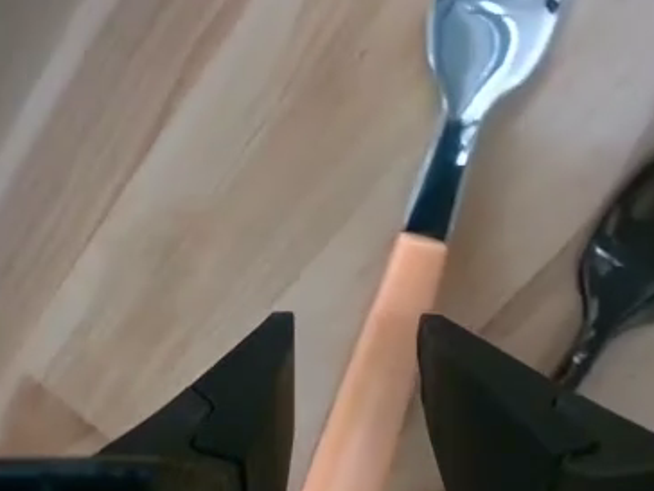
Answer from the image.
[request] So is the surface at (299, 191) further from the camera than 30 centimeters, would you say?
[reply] No
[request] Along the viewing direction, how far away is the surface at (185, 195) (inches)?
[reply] The camera is 5.1 inches from the surface at (185, 195).
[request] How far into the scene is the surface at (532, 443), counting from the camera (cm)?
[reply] About 6.5 centimeters.
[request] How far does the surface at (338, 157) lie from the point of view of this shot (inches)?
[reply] Maybe 4.8 inches.
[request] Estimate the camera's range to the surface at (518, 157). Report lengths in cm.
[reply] About 11.7 centimeters.
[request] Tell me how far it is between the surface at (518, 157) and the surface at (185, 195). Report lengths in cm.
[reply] About 7.1 centimeters.
